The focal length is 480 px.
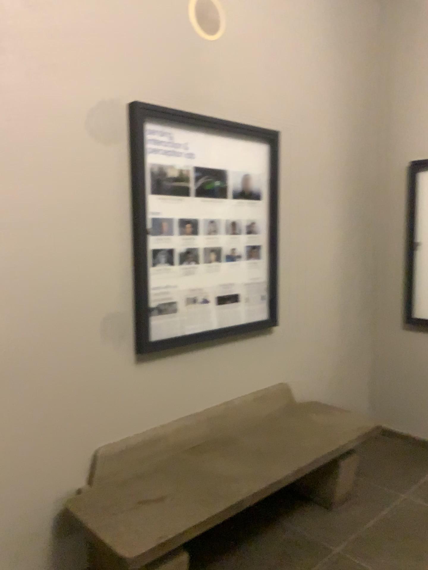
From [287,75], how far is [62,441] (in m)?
2.33

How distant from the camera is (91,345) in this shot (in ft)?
6.79

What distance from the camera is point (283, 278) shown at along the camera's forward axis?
2.93 metres

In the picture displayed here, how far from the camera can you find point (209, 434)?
2502 millimetres

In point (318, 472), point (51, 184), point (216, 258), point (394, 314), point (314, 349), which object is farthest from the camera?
point (394, 314)

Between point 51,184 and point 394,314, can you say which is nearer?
point 51,184

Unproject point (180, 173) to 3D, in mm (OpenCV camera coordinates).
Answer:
(-159, -513, 2340)

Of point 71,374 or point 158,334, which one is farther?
point 158,334

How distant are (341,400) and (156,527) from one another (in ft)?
6.80

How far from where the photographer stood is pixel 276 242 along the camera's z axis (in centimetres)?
286

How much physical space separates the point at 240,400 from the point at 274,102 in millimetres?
1725

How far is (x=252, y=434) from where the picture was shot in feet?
8.39

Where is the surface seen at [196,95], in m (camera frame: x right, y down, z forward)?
(-0.08, -0.91, 2.39)

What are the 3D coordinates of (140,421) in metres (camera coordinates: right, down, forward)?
(-0.35, 0.68, 2.28)

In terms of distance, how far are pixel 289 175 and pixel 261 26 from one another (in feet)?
2.75

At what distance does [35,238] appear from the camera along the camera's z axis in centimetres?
187

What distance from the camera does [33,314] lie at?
1.89m

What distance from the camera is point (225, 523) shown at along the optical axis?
250 cm

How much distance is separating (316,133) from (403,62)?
0.87 metres

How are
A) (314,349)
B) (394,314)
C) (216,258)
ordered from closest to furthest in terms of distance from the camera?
(216,258) → (314,349) → (394,314)

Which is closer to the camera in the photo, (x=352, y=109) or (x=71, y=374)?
(x=71, y=374)

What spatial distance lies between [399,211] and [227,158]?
151 cm

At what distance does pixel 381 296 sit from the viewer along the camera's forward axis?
3.54 metres
